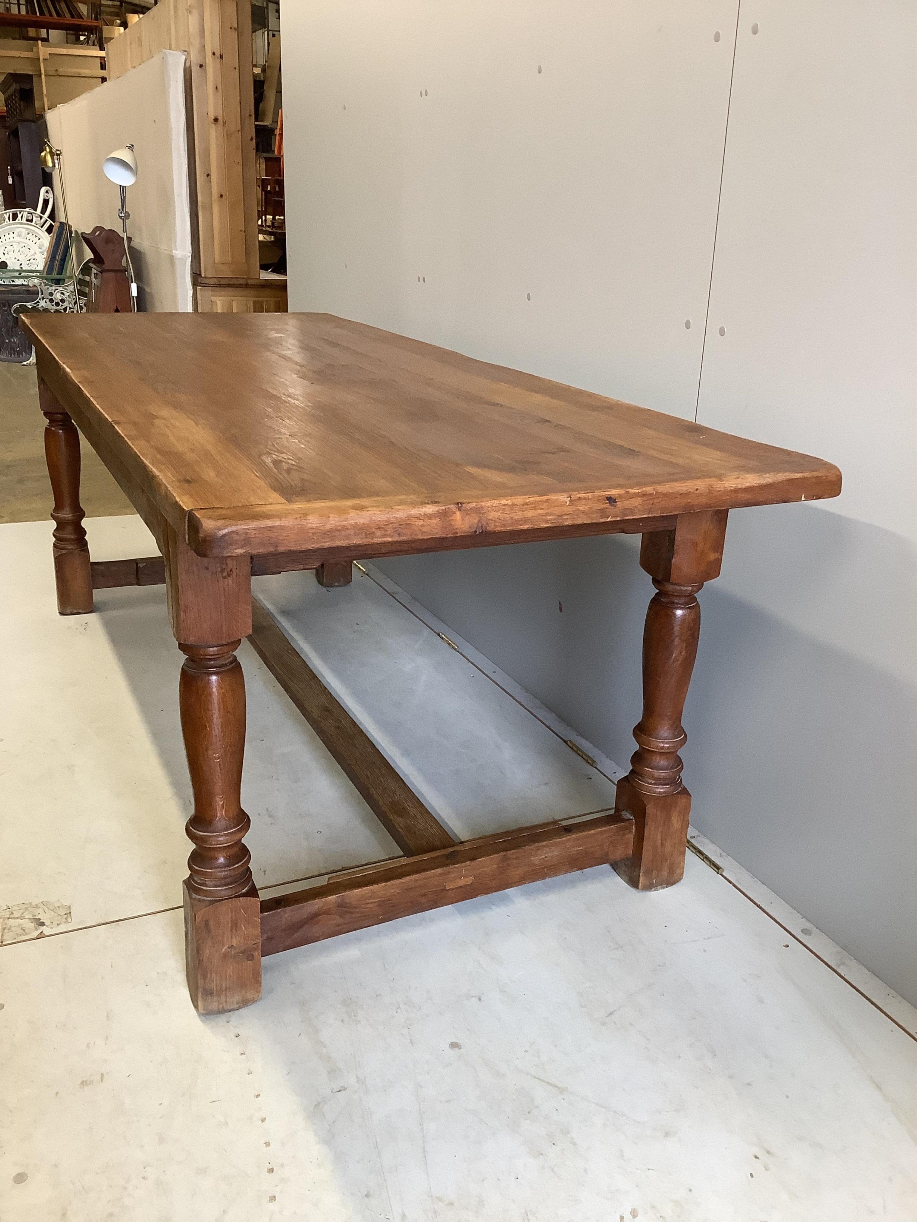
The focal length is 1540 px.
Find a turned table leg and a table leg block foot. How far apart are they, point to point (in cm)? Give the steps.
Turned table leg: pixel (214, 775), depth ≈ 239.3 cm
Table leg block foot: pixel (223, 951), depth ≈ 245.2 cm
Gap in the image plane ≈ 28.8 cm
Depth gap = 245.2 − 239.3 = 5.9 cm
Distance = √(gap in the image plane² + depth gap²) = √(28.8² + 5.9²) = 29.4 cm
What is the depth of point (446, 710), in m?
3.57
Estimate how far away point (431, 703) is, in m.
3.61
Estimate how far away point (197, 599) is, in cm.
225.2
